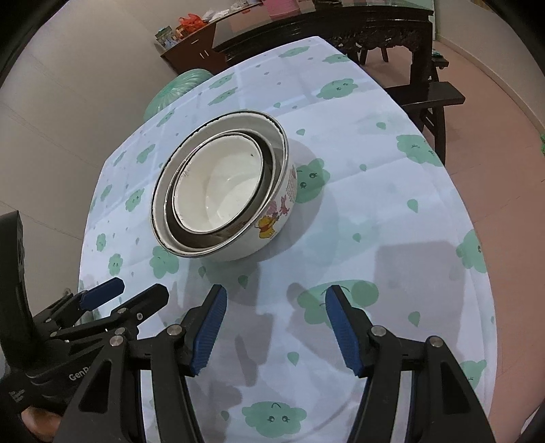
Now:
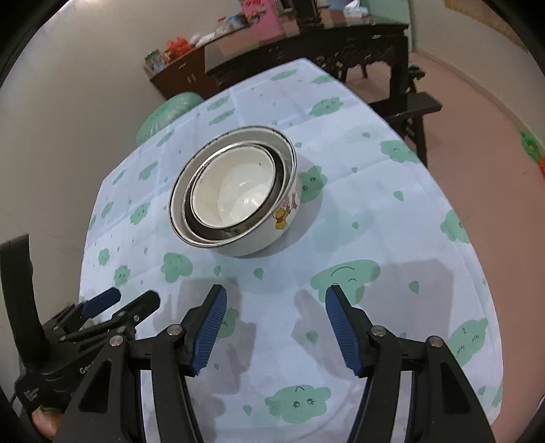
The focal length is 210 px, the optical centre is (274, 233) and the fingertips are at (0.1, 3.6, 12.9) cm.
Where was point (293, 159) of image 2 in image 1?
[284, 153]
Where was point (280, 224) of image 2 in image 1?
[265, 233]
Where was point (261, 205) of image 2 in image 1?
[245, 208]
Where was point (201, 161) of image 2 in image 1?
[188, 151]
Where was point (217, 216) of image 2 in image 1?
[203, 214]
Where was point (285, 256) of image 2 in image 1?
[272, 266]
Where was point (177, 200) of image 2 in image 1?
[161, 196]
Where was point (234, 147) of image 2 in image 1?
[222, 136]
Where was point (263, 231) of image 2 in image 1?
[244, 241]
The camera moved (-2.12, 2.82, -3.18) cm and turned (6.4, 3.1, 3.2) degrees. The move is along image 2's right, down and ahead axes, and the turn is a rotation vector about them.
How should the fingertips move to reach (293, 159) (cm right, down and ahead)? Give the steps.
Same point in image 1: (284, 153)
Lens distortion: small
Corrected for the turn = (284, 153) rotated by (-6.4, -3.1, -3.2) degrees = (269, 179)
Disparity in x = 269 - 293 = -24 px
Pixels from centre = 269 - 274 = -5 px
Depth = (focal length * move right - pixels from centre * move ahead) / disparity = (210 * (-2.12) - (-5) * (-3.18)) / (-24) = (-445.2 - 15.9) / (-24) = -461.1 / (-24) = 19.2 cm
Right of the camera ≈ 1.8 cm
Down from the camera ≈ -7.2 cm
Offset = (right, down, depth) - fingertips = (1.8, -7.2, 19.2) - (0.1, 3.6, 12.9) = (1.7, -10.8, 6.3) cm
Would closing now pinch that exact spot? no
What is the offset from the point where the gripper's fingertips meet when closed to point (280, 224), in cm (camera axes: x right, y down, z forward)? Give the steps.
Same point in image 1: (265, 233)
Lens distortion: small
Corrected for the turn = (265, 233) rotated by (-6.4, -3.1, -3.2) degrees = (254, 257)
Disparity in y = 257 - 224 = 33 px
Pixels from centre = 257 - 233 = 24 px
Depth = (focal length * move down - pixels from centre * move ahead) / disparity = (210 * 2.82 - 24 * (-3.18)) / 33 = (592.2 - (-76.32)) / 33 = 668.52 / 33 = 20.3 cm
Right of the camera = (x - centre x) * depth / focal length = (280 - 274) * 20.3 / 210 = 0.6 cm
Down from the camera = (y - centre y) * depth / focal length = (224 - 233) * 20.3 / 210 = -0.9 cm
Offset = (right, down, depth) - fingertips = (0.6, -0.9, 20.3) - (0.1, 3.6, 12.9) = (0.5, -4.5, 7.4) cm
Would closing now pinch that exact spot? no
